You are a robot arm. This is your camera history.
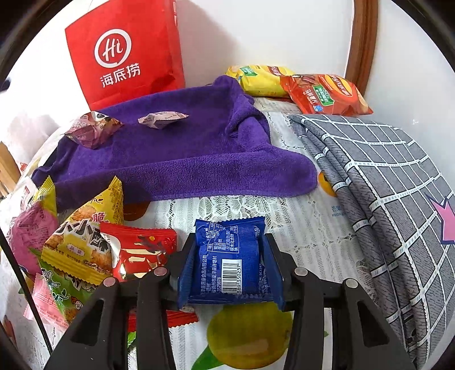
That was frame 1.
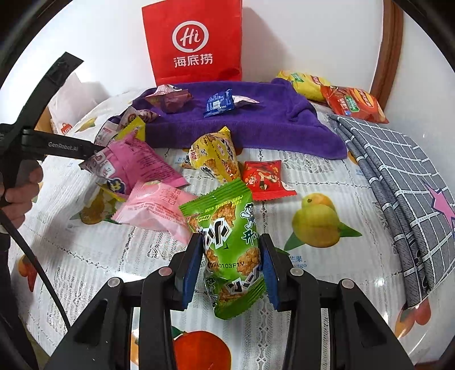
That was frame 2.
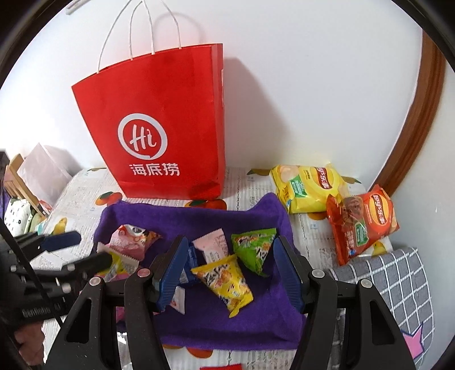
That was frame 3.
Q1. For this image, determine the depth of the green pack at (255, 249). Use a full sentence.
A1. From the lens, the green pack at (255, 249) is about 21.8 cm away.

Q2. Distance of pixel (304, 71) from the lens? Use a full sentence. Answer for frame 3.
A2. In camera coordinates, pixel (304, 71) has a depth of 23.9 cm.

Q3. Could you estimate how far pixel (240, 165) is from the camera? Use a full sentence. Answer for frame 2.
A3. The photo places pixel (240, 165) at a depth of 18.0 cm.

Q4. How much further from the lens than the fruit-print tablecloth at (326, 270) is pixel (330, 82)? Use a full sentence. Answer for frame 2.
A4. From the camera, pixel (330, 82) is more distant than the fruit-print tablecloth at (326, 270) by 29.5 cm.

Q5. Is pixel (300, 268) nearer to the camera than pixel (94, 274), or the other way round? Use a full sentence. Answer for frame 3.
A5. Looking at pixel (94, 274) and pixel (300, 268), the camera sits closer to pixel (300, 268).

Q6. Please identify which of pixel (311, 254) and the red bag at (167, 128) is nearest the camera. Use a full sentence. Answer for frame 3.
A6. Between pixel (311, 254) and the red bag at (167, 128), the one that comes first in depth is the red bag at (167, 128).

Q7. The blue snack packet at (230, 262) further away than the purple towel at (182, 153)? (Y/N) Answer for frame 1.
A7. N

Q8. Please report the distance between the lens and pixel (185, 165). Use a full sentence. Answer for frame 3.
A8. From the look of it, pixel (185, 165) is 26.9 cm from the camera.

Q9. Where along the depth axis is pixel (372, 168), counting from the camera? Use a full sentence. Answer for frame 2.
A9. Relative to the camera, pixel (372, 168) sits at a depth of 18.1 cm.

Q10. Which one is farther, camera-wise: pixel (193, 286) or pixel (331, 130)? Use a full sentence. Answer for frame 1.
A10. Between pixel (193, 286) and pixel (331, 130), the one lying at greater depth is pixel (331, 130).

